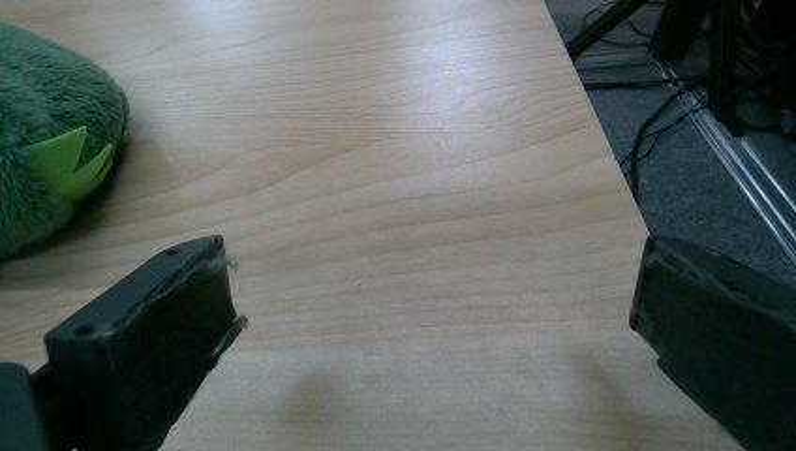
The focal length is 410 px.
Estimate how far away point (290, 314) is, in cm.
12.3
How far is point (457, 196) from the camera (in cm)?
14.4
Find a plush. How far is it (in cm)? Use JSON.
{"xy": [44, 121], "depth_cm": 13.3}
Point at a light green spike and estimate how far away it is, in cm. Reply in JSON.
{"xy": [66, 160], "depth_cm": 13.7}
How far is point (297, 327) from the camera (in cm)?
12.0
